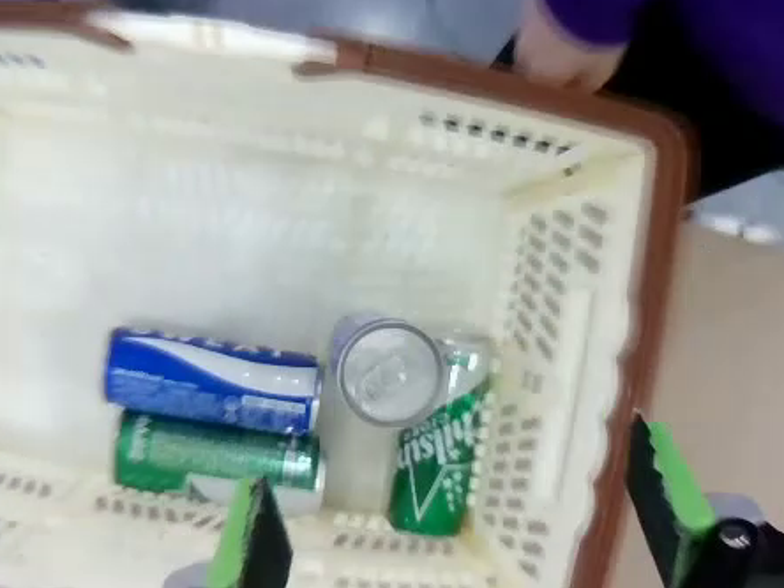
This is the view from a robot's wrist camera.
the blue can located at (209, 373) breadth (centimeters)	5
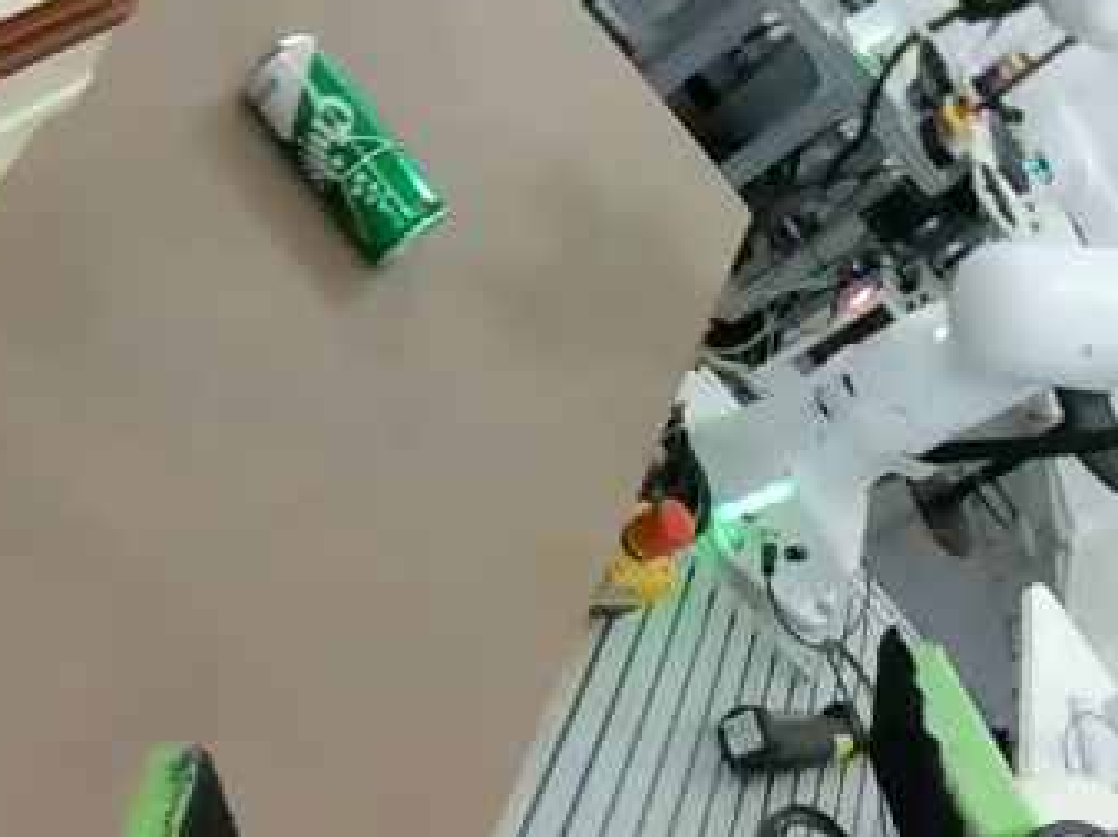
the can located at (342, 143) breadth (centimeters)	5
